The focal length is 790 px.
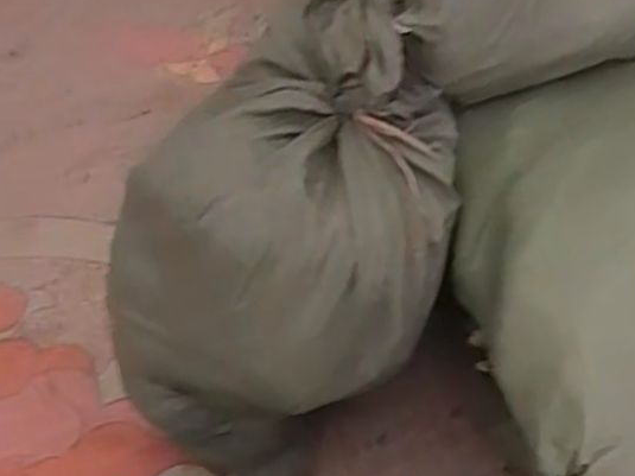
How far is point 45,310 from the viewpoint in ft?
5.226

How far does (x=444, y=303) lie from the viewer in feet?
4.437

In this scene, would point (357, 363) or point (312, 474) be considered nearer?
point (357, 363)

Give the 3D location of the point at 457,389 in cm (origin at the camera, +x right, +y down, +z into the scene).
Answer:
(24.6, 26.8, 140.1)

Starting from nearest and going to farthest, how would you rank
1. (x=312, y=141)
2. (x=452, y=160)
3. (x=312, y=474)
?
1. (x=312, y=141)
2. (x=452, y=160)
3. (x=312, y=474)

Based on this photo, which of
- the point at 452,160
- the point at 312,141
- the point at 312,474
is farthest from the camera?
the point at 312,474

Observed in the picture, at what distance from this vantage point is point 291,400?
1009mm

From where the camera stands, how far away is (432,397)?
139.8cm

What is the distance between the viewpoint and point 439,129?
1.144m

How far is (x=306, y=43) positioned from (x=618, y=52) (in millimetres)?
436

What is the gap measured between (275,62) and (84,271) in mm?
689

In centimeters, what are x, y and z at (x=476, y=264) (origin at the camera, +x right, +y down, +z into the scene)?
(21.4, 3.5, 107.4)

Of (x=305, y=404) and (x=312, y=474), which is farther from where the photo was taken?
(x=312, y=474)

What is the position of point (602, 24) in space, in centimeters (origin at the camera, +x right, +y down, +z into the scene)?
(38.2, -28.7, 107.0)

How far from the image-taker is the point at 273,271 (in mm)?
941

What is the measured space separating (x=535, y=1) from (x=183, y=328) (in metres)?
0.636

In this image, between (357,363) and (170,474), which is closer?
(357,363)

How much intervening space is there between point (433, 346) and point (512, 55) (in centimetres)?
53.2

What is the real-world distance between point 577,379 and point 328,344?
288 millimetres

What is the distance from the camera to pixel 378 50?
1009mm

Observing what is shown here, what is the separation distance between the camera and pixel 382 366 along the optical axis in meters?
1.038

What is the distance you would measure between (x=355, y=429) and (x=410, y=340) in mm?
389

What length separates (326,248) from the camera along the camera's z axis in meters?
0.924
